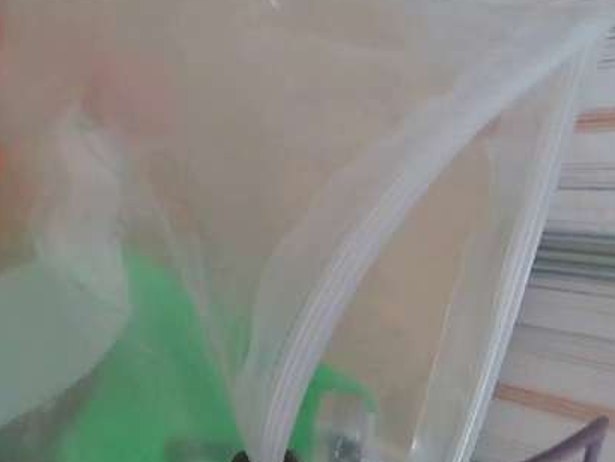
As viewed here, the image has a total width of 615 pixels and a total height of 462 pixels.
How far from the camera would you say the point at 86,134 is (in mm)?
349

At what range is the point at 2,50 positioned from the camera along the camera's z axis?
0.32 meters

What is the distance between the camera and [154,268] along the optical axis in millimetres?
362

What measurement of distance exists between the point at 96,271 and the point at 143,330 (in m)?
0.05

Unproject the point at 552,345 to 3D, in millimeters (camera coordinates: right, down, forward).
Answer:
(386, 182, 950)

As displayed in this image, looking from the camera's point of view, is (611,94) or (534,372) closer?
(611,94)

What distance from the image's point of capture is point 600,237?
96.7 cm

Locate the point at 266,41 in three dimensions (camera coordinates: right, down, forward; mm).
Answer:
(-30, -135, 429)

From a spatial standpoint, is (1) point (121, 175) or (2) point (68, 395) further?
(1) point (121, 175)

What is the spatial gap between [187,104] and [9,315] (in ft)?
0.58

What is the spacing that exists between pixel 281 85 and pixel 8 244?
21.6 centimetres

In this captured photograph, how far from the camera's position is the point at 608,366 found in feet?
2.93

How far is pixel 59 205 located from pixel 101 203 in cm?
2.6

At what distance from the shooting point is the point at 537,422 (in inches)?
35.18

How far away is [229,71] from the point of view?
413 millimetres

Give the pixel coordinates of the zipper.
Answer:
(378, 238)

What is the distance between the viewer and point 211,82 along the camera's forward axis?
406 mm

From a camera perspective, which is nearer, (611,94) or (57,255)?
(57,255)
